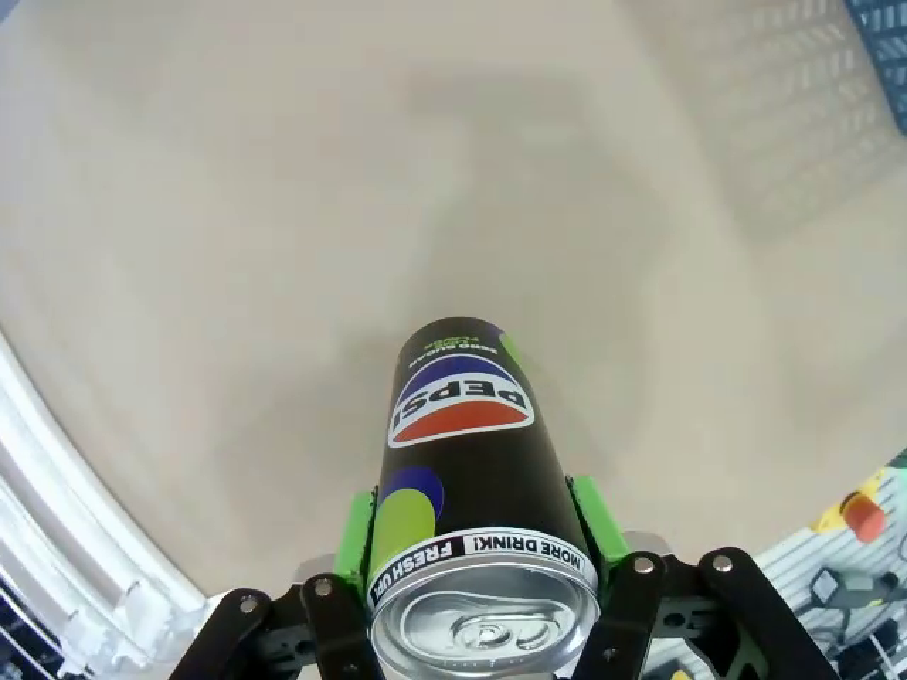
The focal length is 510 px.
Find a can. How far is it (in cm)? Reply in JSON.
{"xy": [483, 580], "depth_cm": 9.1}
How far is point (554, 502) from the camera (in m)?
0.109
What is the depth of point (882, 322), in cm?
24.2
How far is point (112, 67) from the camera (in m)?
0.203
